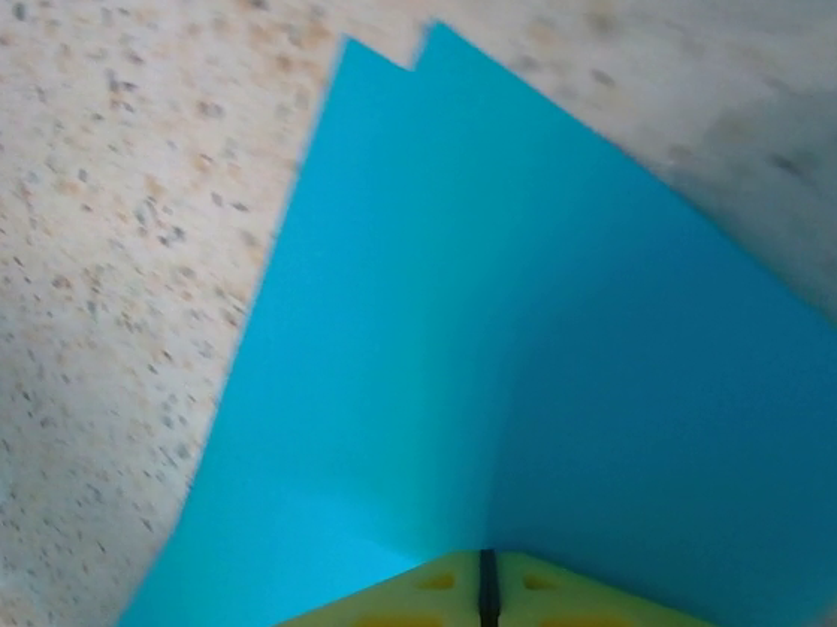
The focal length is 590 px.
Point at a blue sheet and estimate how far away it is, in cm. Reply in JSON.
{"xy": [505, 347], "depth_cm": 8.4}
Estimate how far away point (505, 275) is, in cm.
8.2
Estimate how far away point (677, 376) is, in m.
0.074
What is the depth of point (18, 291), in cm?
13.3
